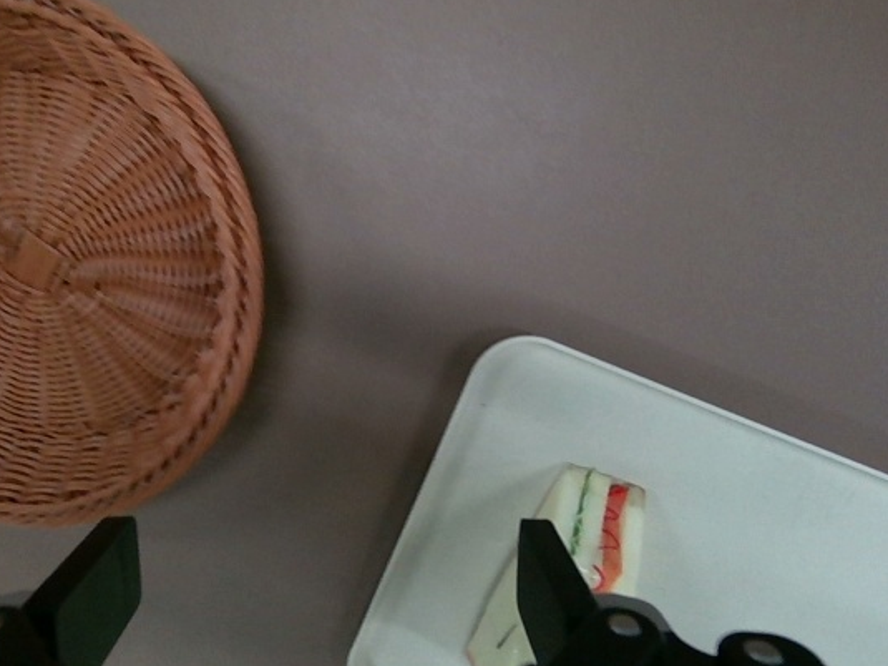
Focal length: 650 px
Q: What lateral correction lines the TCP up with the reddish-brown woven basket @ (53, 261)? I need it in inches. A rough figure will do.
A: left 7 inches
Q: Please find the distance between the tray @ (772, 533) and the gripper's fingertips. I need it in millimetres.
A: 327 millimetres
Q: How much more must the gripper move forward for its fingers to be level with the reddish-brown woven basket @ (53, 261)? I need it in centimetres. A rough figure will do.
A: 23 centimetres
